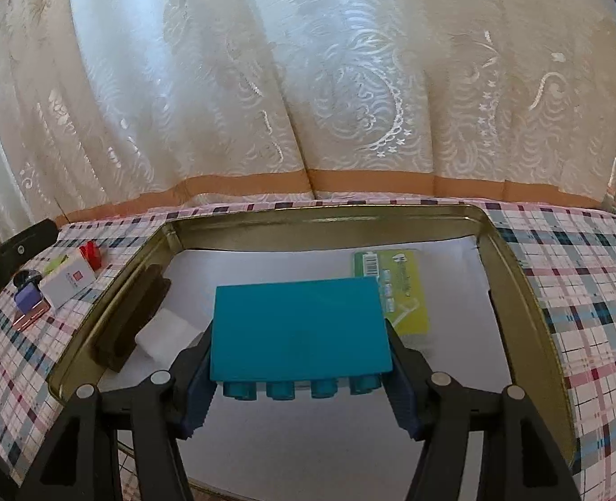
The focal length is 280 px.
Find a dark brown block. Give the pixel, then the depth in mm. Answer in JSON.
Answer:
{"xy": [130, 315], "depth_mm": 177}

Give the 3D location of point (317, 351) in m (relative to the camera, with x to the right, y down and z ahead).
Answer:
(0.003, 0.033, 0.087)

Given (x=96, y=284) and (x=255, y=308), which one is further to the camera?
(x=96, y=284)

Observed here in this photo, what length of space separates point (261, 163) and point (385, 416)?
29.6 cm

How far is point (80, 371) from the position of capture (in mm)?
133

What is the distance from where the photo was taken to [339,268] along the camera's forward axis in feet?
0.723

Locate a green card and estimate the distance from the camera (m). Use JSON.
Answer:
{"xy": [399, 288], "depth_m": 0.161}

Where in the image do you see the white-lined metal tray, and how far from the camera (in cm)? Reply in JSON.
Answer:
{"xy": [322, 217], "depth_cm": 22.3}

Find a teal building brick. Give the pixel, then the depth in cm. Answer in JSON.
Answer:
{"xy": [300, 329], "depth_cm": 9.2}

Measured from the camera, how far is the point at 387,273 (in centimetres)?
17.3

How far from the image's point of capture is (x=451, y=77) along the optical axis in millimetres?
211

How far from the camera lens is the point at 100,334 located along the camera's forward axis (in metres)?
0.159

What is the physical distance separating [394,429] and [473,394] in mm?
72

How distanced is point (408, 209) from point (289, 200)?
164mm

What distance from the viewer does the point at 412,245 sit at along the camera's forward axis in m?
0.218

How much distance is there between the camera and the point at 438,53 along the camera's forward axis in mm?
199

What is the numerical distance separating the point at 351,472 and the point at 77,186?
2.035 ft

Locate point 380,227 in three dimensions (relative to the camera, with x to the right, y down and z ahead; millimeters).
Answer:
(59, -18, 219)

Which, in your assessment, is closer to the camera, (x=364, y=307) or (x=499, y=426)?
(x=499, y=426)

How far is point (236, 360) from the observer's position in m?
0.085
